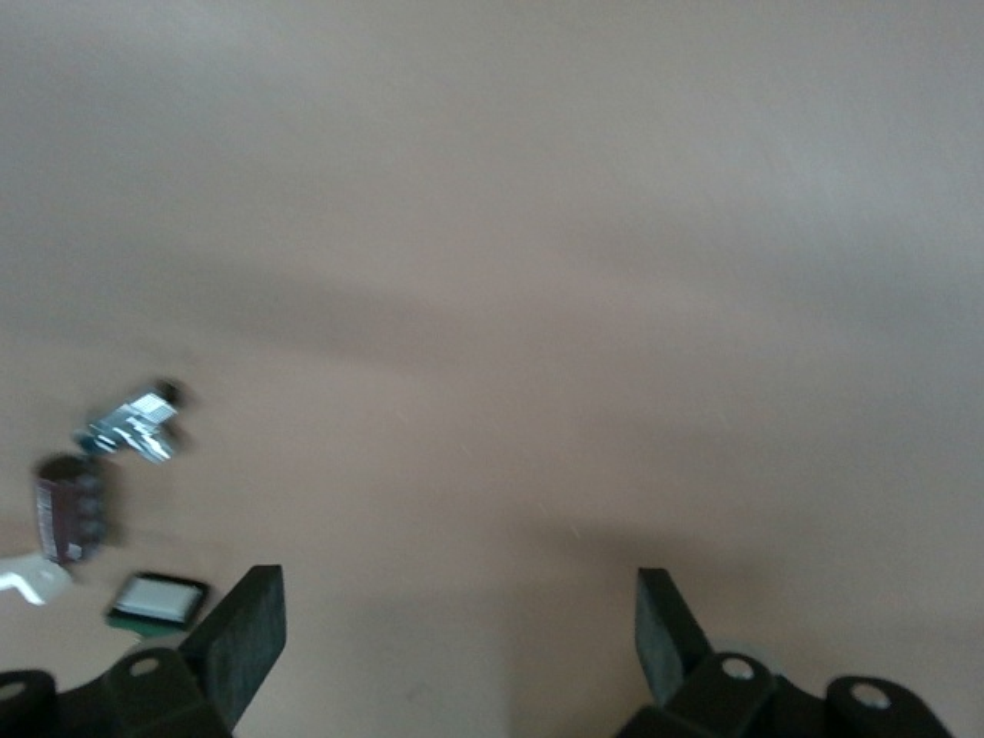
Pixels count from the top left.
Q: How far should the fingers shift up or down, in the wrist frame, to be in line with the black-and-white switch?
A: Down: 3.8 in.
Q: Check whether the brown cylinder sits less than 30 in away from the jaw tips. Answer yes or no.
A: Yes.
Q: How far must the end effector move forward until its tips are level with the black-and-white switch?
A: 7.9 in.
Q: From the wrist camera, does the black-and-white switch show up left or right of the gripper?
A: Left.
